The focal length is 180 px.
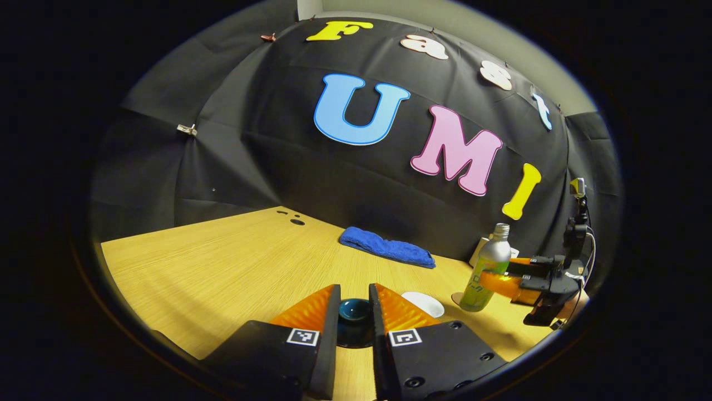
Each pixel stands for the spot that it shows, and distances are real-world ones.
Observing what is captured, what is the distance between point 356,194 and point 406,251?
1.041 ft

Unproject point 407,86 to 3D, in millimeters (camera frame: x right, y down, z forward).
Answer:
(199, -559, 576)

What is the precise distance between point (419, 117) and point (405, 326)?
742mm

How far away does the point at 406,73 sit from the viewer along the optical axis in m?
0.558

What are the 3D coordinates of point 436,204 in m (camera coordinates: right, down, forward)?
(0.318, -0.001, 0.695)

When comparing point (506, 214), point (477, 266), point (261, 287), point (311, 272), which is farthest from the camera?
point (506, 214)

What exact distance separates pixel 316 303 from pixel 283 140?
719 millimetres

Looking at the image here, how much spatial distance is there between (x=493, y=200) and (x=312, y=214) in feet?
2.722

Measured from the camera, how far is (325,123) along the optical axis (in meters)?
0.623

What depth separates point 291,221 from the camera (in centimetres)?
63.4

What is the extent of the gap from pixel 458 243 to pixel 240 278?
32.89 inches

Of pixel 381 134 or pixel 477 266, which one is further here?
pixel 381 134

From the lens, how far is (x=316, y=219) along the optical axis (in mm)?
773

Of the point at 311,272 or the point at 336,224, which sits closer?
the point at 311,272

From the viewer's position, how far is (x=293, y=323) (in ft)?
0.234

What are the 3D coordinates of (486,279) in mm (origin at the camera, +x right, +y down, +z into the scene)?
(211, 141, 218)

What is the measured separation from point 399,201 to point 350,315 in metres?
0.635

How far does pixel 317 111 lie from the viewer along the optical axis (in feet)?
1.994

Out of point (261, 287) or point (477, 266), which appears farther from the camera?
point (477, 266)

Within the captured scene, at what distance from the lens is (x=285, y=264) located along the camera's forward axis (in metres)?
0.312

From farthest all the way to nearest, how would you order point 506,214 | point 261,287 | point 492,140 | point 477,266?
point 506,214
point 492,140
point 477,266
point 261,287

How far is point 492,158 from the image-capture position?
2.011ft

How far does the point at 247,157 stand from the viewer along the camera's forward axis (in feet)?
2.086
